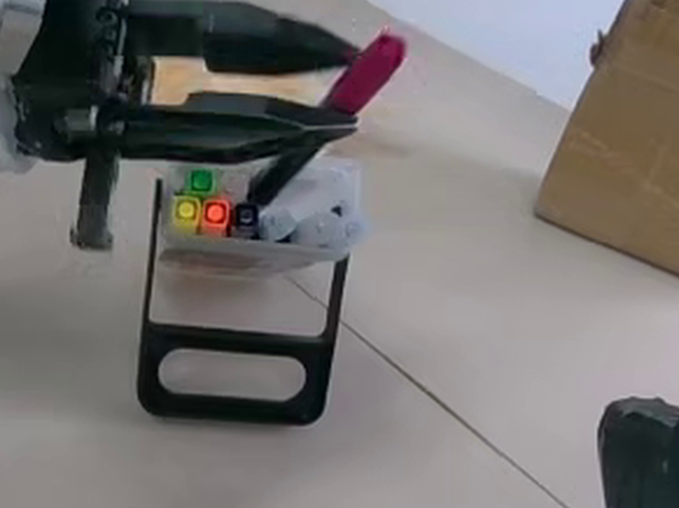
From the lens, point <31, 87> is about 281 millimeters away.
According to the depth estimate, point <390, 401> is 401 millimeters from the camera.
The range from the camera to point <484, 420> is 406 millimeters.
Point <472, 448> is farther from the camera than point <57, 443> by 64 millimeters.
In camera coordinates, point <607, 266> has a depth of 564 millimeters.
